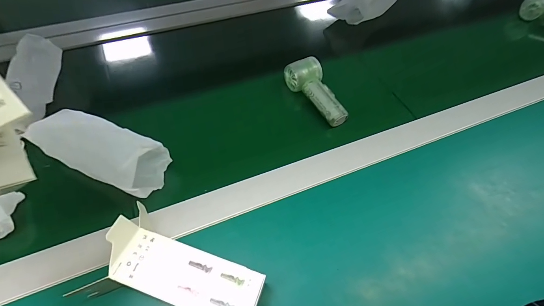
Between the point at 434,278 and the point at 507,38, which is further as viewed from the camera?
the point at 507,38

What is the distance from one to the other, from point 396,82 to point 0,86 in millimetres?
1137

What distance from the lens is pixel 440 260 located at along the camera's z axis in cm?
30.5

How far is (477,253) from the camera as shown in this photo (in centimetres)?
31.7

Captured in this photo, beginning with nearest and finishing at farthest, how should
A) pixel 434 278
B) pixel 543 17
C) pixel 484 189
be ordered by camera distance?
1. pixel 434 278
2. pixel 484 189
3. pixel 543 17

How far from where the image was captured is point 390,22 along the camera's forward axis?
1.034 meters

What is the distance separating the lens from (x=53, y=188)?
1.174 feet

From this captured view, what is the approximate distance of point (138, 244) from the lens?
9.93 inches

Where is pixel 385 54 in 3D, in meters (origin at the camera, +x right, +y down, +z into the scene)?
(0.422, -0.366, 1.064)

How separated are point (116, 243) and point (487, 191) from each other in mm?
417

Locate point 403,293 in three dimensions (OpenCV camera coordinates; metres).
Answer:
(0.131, 0.139, 0.285)

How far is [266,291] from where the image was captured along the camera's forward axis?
11.27 inches

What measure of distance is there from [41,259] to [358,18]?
560 millimetres

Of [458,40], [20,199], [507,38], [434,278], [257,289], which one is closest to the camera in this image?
[257,289]

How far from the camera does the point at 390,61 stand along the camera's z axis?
1.066 m

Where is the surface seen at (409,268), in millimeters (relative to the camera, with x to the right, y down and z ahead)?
(143, 120, 297)

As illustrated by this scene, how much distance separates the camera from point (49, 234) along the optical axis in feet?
1.109

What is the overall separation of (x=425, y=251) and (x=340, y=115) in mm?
191

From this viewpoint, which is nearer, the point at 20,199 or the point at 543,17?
the point at 20,199

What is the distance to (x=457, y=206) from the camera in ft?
1.147

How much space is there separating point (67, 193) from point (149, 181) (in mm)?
117

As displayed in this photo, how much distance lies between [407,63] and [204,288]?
1026 millimetres

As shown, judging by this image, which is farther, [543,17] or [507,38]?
[507,38]
